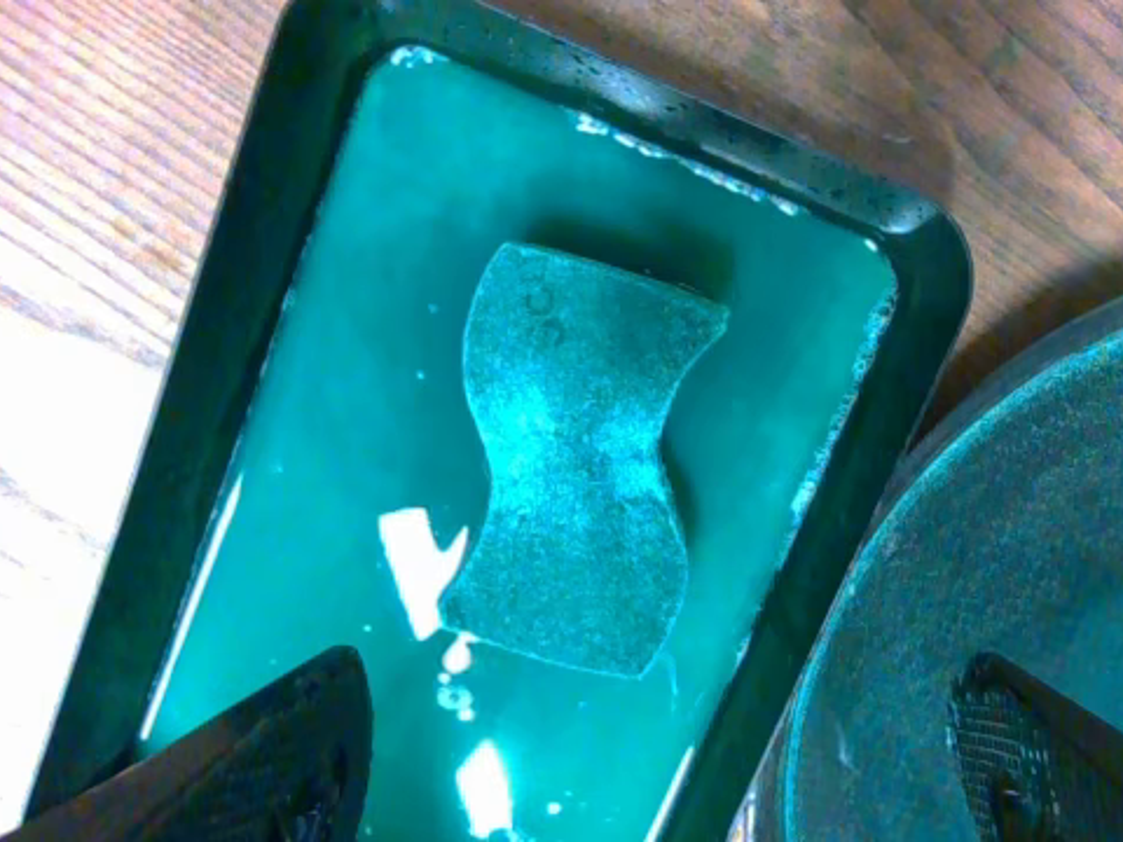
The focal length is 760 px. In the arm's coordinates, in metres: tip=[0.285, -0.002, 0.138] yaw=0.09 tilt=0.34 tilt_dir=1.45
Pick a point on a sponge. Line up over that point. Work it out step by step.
Sponge: pixel (576, 468)
Where the gripper would land: (627, 486)
Error right in the image ~ -0.015 m
Error up in the image ~ 0.005 m
Image right, in the arm's axes = (cos(yaw), sin(yaw)) = (cos(0.09), sin(0.09)) = (0.996, 0.090)
Image up, in the arm's axes = (-sin(yaw), cos(yaw)) = (-0.090, 0.996)
Move = error right * image right + error up * image up = -0.015 * (0.996, 0.090) + 0.005 * (-0.090, 0.996) = (-0.015, 0.004) m
Goal = tip + move = (0.285, -0.002) + (-0.015, 0.004) = (0.270, 0.002) m
Length of the move = sqrt((-0.015)**2 + 0.004**2) = 0.016 m
Lined up before the move (within 0.02 m)? 0.016 < 0.02, so yes
